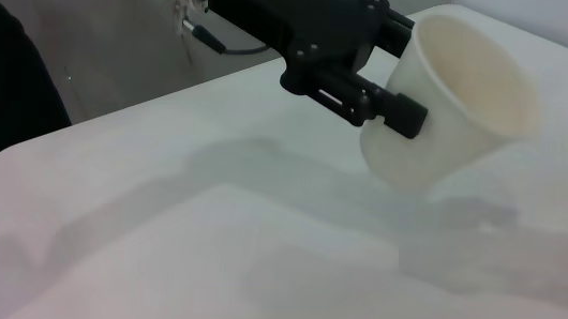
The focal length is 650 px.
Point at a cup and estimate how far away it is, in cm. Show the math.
Location: (476, 93)
Endpoints: (409, 44), (469, 163)
Size in the image = sqrt((469 - 409)**2 + (163 - 44)**2) = 133 px
Actual size ~ 7.6 cm
Depth = focal length * actual size / size in the image = 650 * 7.6 / 133 = 37.1 cm
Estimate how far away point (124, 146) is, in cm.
65.9
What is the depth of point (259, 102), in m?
0.693
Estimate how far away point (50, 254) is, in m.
0.518
